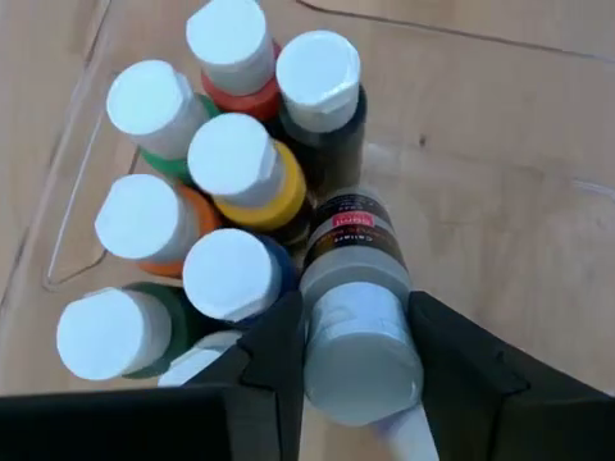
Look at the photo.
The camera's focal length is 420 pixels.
What distance separates the dark label at (x=354, y=238) from the camera (centimetres)? A rough figure will do. Tell me briefly.
=> Around 12 centimetres.
What distance separates the surface at (x=7, y=415) from the camera (centimetres)? A rough figure will do. Tell me briefly.
=> Around 4 centimetres.
What distance separates the surface at (x=514, y=366) from the camera (centimetres)? A rough figure will do. Tell me briefly.
=> Around 7 centimetres.
What distance separates the surface at (x=4, y=51) from the camera (centimetres)? A rough figure will do. Tell me briefly.
=> Around 26 centimetres.
What distance separates the surface at (x=605, y=309) from the camera (centimetres)? A rough figure will do. Tell me briefly.
=> Around 20 centimetres.
What distance separates the surface at (x=546, y=354) from the camera (centimetres)? A rough figure will do. Tell me briefly.
=> Around 20 centimetres.
depth of the surface at (x=500, y=90)
Give it in centimetres. A rough figure will do. Tell me briefly.
=> About 23 centimetres.
